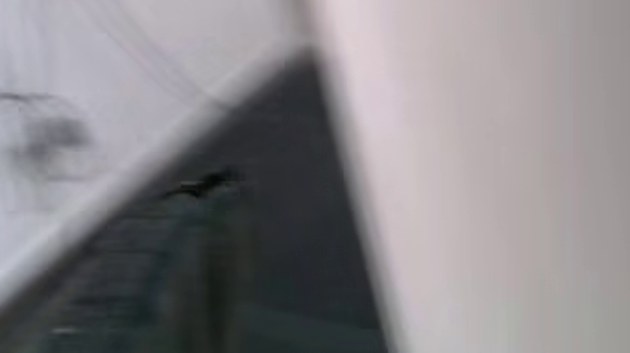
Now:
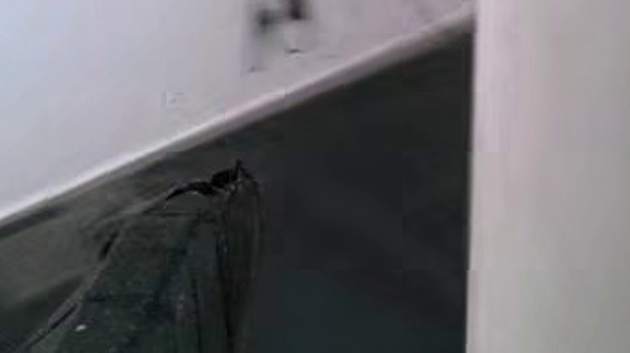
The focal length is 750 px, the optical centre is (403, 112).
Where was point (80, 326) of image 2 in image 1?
on the gripper
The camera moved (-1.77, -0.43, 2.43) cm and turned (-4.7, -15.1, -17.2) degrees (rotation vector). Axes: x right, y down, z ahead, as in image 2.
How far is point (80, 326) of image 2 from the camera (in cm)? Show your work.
In image 1: it moves with the camera, so can't triangulate
Estimated depth ≈ 6.9 cm
